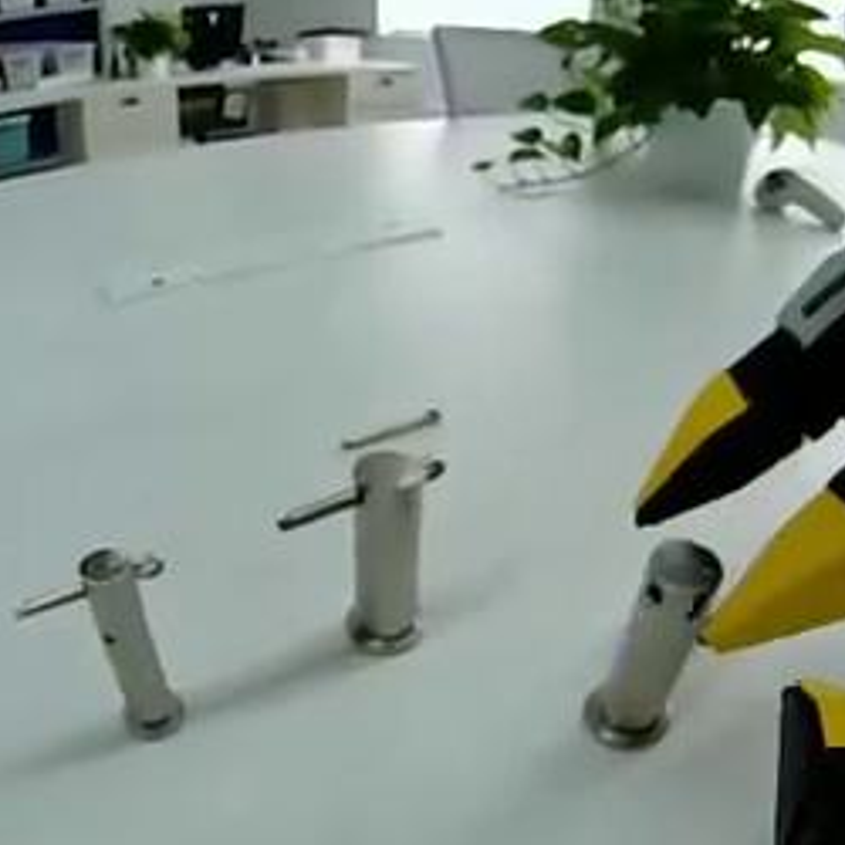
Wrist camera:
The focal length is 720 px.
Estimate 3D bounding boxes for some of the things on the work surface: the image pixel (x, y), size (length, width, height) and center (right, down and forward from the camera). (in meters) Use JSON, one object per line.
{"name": "metal cylinder", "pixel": [681, 579], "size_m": [0.019, 0.018, 0.066], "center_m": [0.062, 0.064, 0.178]}
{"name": "metal cylinder", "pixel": [109, 576], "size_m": [0.013, 0.012, 0.063], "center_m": [-0.075, 0.064, 0.171]}

